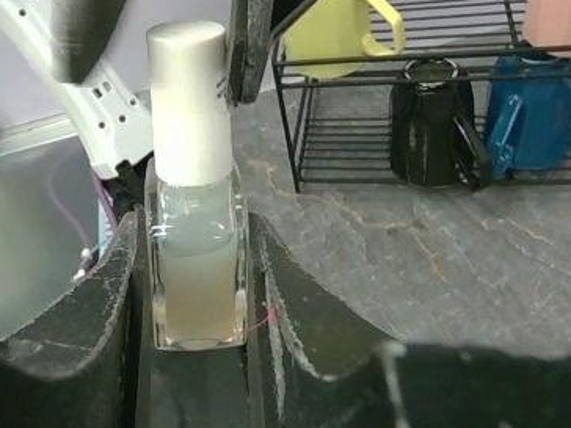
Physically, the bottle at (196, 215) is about 6.7 cm in length.
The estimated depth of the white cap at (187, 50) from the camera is 11.1 cm.
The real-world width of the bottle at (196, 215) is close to 1.9 cm.
